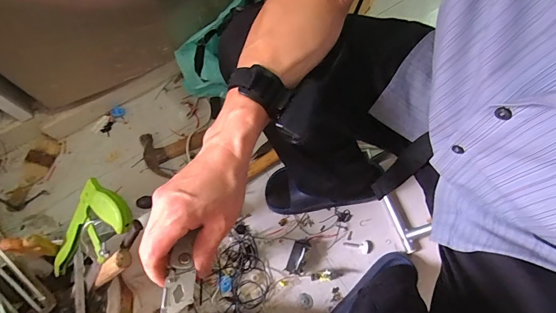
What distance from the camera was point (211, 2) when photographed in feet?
2.35

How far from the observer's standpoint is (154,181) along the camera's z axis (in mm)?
806

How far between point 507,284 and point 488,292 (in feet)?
0.07

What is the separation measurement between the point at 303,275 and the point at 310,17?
56.4 cm

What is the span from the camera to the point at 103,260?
50.3 centimetres

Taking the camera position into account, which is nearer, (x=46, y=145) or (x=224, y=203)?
(x=224, y=203)

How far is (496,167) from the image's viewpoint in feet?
0.95

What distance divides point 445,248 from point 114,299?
1.788 ft

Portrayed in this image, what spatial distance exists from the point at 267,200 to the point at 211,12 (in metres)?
0.44

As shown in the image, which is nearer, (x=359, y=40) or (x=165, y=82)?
(x=359, y=40)

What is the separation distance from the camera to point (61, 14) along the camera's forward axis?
54.6cm

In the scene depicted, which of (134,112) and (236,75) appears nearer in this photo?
(236,75)

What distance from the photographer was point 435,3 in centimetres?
72.8

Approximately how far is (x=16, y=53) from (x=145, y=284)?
492 mm

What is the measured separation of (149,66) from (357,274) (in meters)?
0.67

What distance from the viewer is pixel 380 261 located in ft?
2.42

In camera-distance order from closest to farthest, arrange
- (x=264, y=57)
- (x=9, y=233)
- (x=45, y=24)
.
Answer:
(x=264, y=57)
(x=45, y=24)
(x=9, y=233)

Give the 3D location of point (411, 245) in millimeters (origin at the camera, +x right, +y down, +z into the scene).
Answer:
(298, 199, 747)

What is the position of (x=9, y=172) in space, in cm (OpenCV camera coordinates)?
(-63.4, 3.8, 79.0)

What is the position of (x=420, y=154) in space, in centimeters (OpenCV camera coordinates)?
(19.3, -0.3, 45.2)

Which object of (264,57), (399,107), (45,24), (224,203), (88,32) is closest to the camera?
(224,203)

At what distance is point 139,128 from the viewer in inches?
33.33

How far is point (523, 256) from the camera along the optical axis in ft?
1.22
